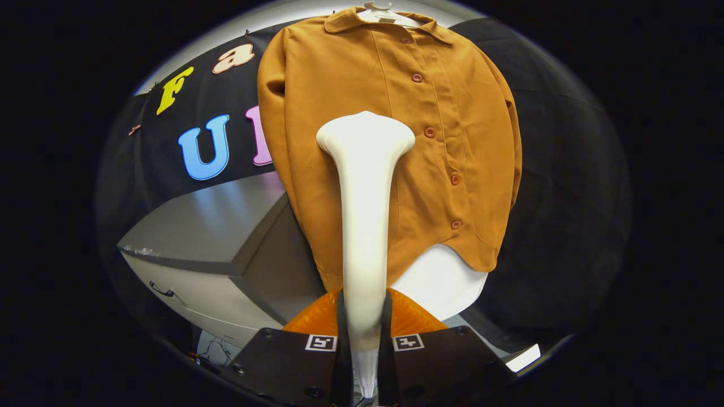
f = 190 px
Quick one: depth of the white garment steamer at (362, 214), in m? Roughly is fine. around 0.13 meters
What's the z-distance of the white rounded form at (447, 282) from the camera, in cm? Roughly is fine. around 31 centimeters
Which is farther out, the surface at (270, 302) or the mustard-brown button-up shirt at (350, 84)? the mustard-brown button-up shirt at (350, 84)
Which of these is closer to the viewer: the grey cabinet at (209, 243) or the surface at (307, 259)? the grey cabinet at (209, 243)
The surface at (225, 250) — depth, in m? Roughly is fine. around 0.11 meters
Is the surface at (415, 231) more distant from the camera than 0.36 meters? no
